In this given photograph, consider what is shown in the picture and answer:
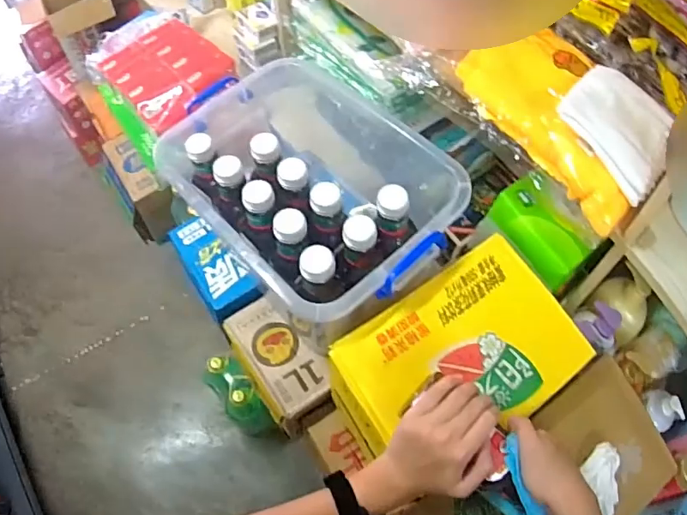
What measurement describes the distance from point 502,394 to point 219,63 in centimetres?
84.3

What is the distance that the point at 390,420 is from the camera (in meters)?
0.553

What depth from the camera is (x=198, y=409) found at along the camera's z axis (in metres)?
1.473

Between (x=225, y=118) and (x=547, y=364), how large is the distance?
562 mm

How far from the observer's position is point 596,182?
560mm

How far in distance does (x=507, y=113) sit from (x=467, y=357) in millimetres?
291

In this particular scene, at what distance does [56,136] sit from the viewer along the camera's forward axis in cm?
186.1

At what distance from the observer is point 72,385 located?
56.83 inches

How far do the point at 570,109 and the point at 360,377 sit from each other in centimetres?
38.7

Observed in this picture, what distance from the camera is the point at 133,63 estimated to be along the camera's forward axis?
3.386 feet

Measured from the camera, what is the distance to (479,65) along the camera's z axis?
25.58 inches

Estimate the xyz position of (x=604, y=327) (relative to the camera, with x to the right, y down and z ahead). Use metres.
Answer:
(0.385, 0.102, 0.689)

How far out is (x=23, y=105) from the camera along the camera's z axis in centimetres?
193.7

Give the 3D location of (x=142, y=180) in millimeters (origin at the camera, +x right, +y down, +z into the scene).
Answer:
(-441, -170, 1091)

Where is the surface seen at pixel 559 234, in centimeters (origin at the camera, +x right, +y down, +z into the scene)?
(30.6, -2.5, 68.9)

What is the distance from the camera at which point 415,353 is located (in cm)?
59.0
